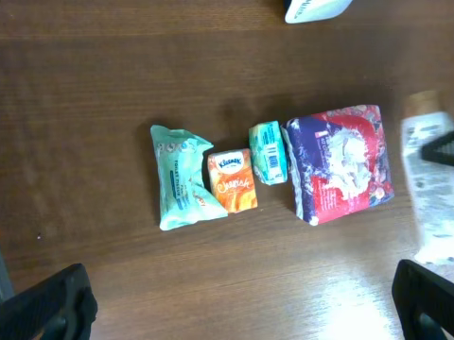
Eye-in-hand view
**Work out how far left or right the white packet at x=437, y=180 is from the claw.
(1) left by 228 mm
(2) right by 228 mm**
2

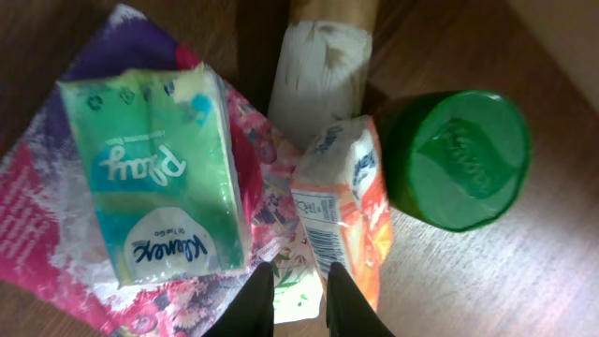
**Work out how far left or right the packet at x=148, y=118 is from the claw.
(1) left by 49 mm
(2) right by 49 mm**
1

